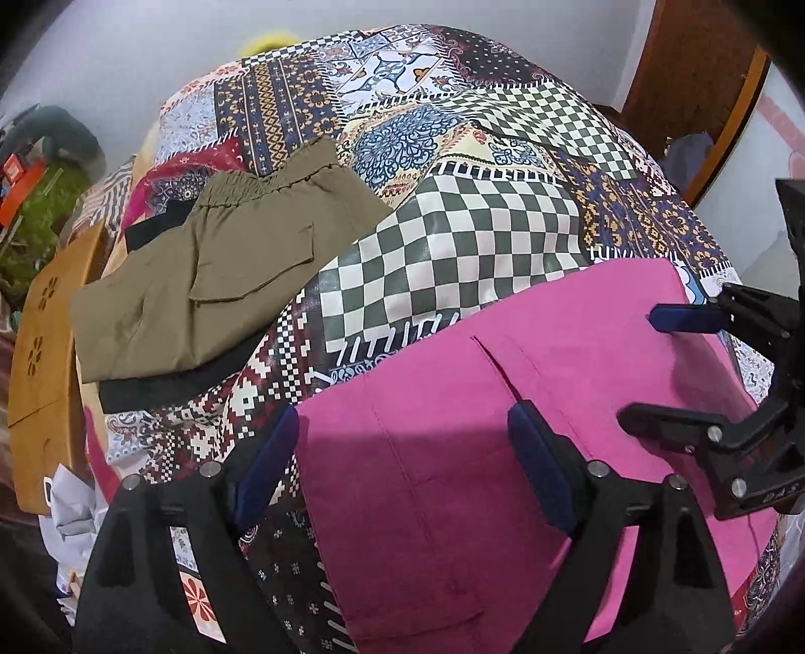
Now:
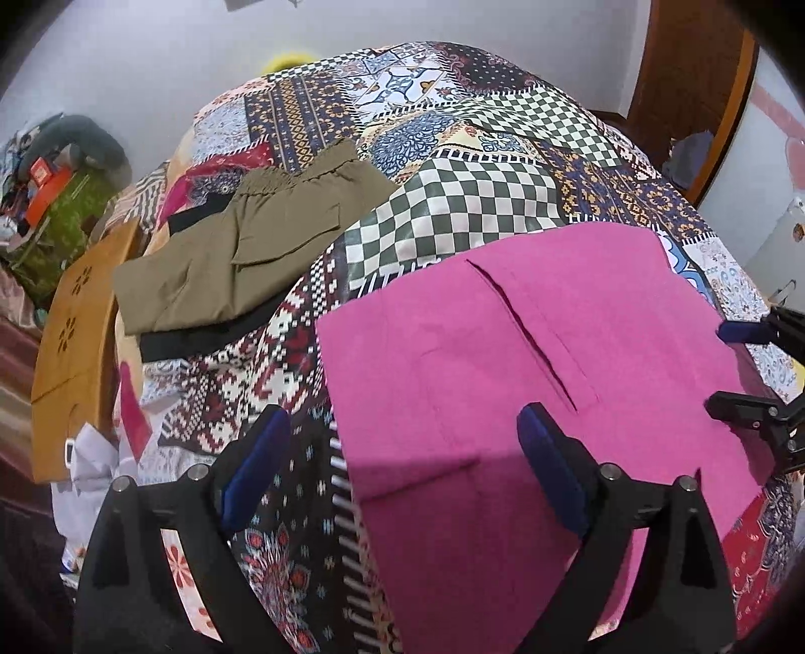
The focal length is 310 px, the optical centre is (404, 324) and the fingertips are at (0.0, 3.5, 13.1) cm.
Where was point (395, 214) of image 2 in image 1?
[384, 252]
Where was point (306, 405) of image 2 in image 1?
[284, 503]
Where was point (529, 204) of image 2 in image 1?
[550, 238]
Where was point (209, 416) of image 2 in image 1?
[180, 474]
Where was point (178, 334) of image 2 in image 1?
[137, 383]
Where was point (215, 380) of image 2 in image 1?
[181, 434]
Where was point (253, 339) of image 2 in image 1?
[217, 397]
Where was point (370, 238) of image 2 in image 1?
[351, 282]
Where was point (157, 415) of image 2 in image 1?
[125, 471]
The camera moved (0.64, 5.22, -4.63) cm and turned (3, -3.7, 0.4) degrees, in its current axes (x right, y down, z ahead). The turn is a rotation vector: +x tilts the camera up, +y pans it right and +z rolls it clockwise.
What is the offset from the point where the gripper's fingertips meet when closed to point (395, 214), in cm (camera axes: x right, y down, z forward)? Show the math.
In image 1: (384, 252)
Lens distortion: too large to triangulate
Estimated depth ≈ 22.8 cm
Right of the camera ≈ -0.7 cm
Down from the camera ≈ -8.5 cm
Offset = (right, down, depth) − fingertips = (-0.7, -8.5, 22.8) − (0.0, 3.5, 13.1) = (-0.7, -12.0, 9.7) cm
Is that point where the fingertips would close? no
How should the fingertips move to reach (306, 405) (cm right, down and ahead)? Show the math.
In image 1: (284, 503)
Lens distortion: too large to triangulate
Estimated depth ≈ 17.9 cm
Right of the camera ≈ -6.0 cm
Down from the camera ≈ 5.0 cm
Offset = (right, down, depth) − fingertips = (-6.0, 5.0, 17.9) − (0.0, 3.5, 13.1) = (-6.0, 1.5, 4.8) cm
Is that point where the fingertips would close? no
